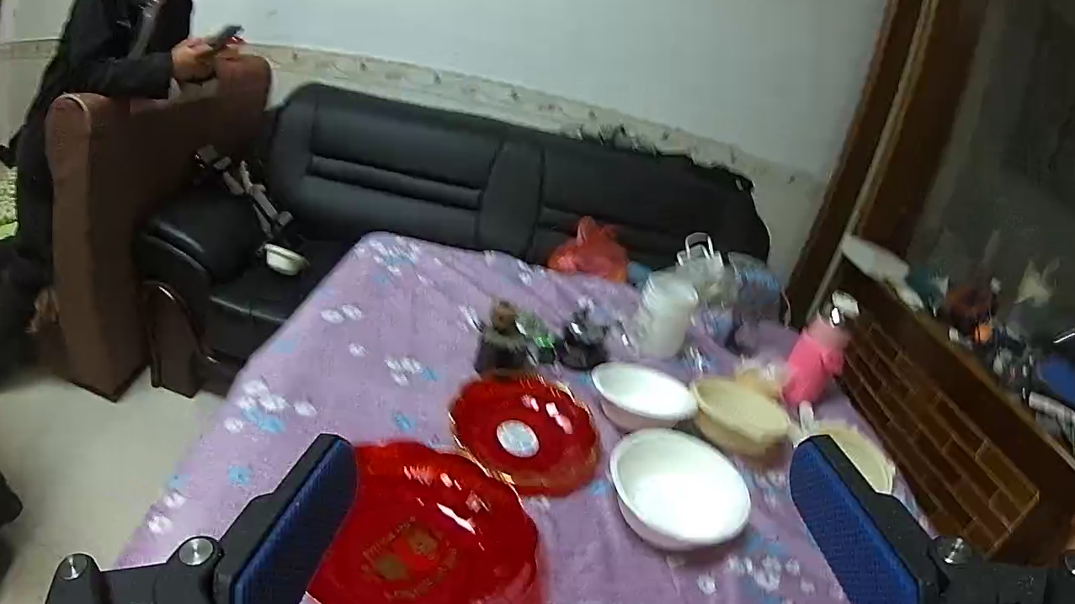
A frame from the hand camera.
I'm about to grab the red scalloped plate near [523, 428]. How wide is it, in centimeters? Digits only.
15.7
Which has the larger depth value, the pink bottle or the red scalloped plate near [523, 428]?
pink bottle
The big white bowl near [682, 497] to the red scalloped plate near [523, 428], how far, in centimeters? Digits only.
19.4
